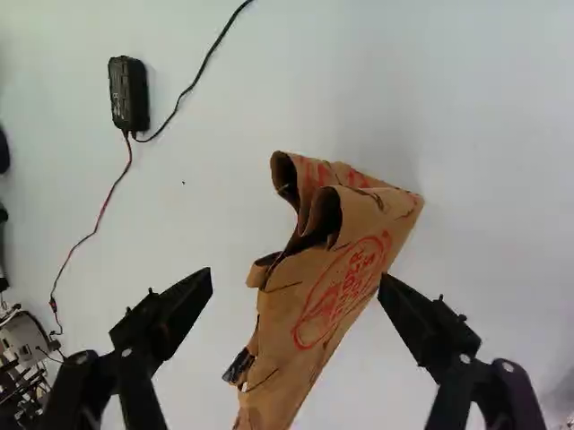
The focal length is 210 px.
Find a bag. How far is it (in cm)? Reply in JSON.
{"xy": [316, 286], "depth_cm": 22.2}
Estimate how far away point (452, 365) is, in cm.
9.9
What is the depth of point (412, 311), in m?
0.13
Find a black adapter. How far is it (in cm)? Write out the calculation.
Location: (128, 75)
Edge pixels: (111, 95), (147, 92)
Apparent span = √((147 - 111)² + (95 - 92)²) = 36 px
Actual span ≈ 9.0 cm
Depth = focal length × actual span / apparent span = 210 × 9.0 / 36 = 52.5 cm
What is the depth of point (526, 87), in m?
0.29
